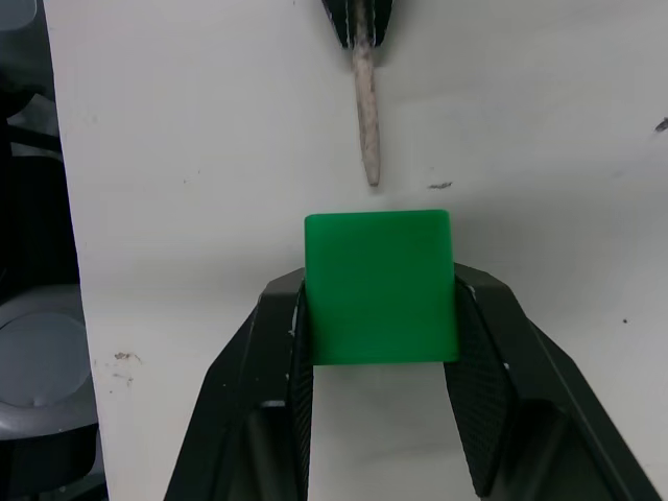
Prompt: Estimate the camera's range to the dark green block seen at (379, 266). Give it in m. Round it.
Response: Its depth is about 0.08 meters.

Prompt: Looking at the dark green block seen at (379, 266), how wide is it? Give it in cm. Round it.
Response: About 3 centimeters.

